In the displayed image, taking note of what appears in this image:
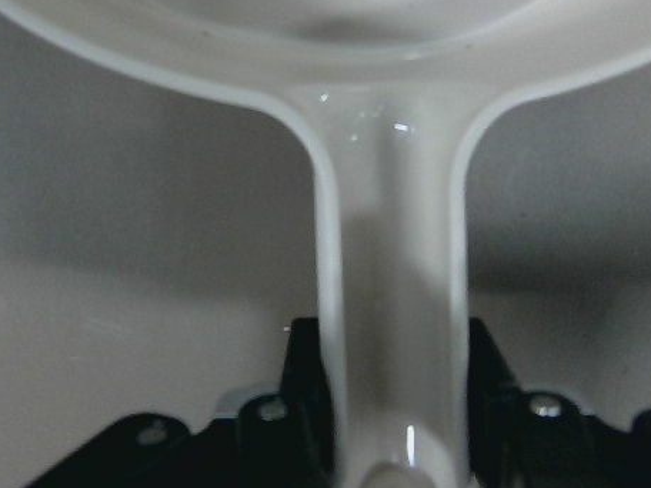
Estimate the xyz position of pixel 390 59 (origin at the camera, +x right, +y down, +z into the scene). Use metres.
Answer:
(0.016, -0.047, 0.166)

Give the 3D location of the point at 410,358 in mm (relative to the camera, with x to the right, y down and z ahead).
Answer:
(18, 25, 143)

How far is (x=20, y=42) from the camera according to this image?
0.614ft

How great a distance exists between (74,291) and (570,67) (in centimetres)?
14.8

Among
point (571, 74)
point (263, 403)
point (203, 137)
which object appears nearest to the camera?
point (263, 403)

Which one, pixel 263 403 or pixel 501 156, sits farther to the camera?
pixel 501 156

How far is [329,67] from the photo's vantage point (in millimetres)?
159

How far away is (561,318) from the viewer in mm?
206

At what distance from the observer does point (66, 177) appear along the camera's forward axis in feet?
0.631

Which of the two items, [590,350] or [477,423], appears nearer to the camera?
[477,423]

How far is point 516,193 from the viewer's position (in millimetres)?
199

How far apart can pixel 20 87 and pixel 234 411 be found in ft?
0.422

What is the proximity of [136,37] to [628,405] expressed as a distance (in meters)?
0.182

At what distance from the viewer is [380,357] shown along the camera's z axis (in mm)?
145

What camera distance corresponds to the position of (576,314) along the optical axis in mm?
206

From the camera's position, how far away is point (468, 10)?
174 mm

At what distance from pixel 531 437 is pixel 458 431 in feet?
0.126

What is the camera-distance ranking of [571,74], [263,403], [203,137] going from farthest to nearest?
[203,137] > [571,74] > [263,403]

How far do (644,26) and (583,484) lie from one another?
0.103 meters

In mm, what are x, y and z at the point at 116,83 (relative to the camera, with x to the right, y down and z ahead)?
(-60, -46, 190)

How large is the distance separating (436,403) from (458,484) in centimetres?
1.7

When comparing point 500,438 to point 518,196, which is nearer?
point 500,438

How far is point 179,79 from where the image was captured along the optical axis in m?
0.132
